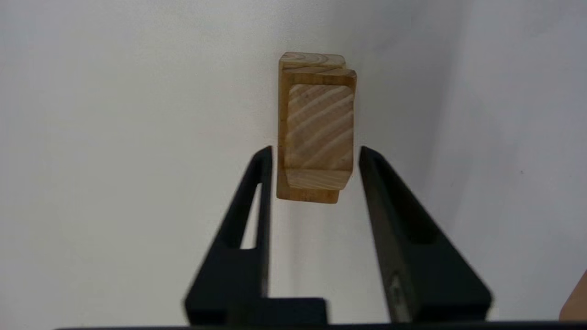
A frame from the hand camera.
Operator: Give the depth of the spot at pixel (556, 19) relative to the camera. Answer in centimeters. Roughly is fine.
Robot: about 13 cm
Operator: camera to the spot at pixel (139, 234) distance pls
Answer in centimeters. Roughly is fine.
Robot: about 23 cm
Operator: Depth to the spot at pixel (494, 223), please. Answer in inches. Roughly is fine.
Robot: about 7 in
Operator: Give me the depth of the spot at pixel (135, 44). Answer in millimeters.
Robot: about 156 mm
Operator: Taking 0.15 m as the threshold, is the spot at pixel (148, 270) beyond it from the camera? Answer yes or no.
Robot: yes
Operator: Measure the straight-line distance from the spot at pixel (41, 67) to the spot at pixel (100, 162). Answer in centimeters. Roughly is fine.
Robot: about 6 cm
